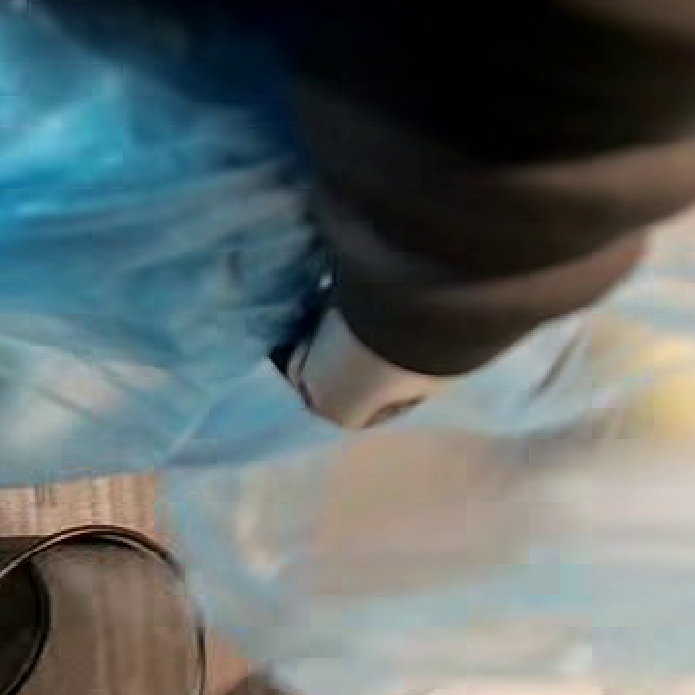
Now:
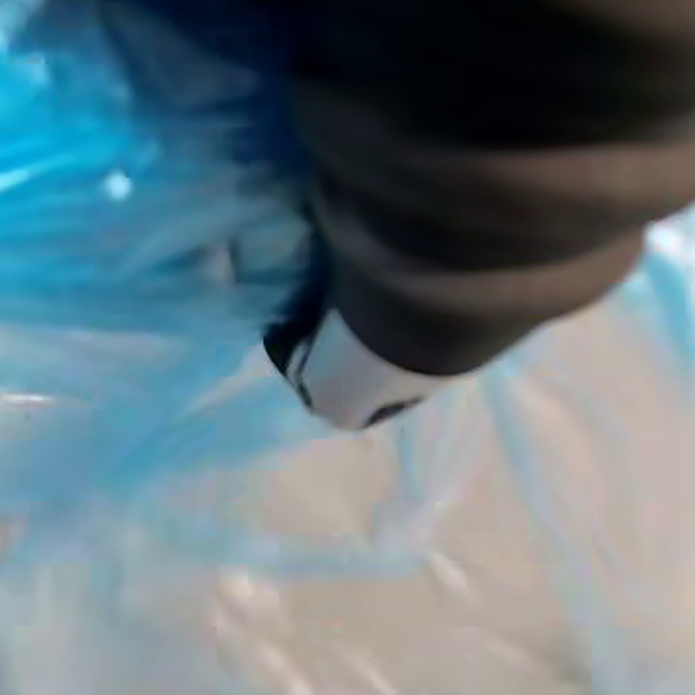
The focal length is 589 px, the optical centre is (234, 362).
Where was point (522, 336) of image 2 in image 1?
on the gripper
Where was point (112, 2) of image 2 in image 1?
moved
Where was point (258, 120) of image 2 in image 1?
moved
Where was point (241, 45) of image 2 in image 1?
moved
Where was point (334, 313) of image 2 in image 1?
on the gripper
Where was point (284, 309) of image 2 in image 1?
moved
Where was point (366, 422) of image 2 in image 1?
on the gripper
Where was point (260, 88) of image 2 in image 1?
moved
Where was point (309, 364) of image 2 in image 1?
on the gripper
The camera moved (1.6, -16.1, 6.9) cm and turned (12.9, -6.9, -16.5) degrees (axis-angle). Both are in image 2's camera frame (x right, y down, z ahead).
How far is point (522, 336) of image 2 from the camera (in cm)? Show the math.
Same point in image 1: it moves with the camera, so can't triangulate
Estimated depth ≈ 7.4 cm
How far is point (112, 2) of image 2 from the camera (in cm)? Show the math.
Same point in image 1: it moved, so can't triangulate
Estimated depth ≈ 7.3 cm
